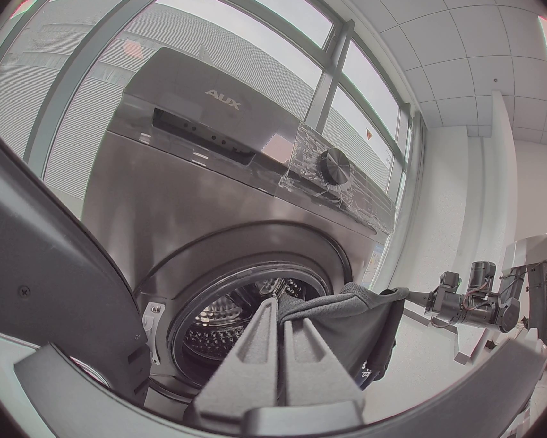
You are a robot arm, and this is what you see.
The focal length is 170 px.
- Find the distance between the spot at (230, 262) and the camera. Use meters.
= 0.219
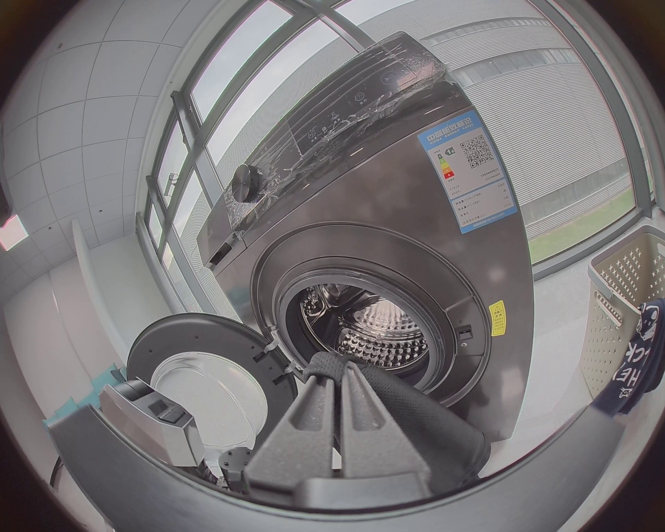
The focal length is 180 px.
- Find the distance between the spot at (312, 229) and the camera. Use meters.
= 0.244
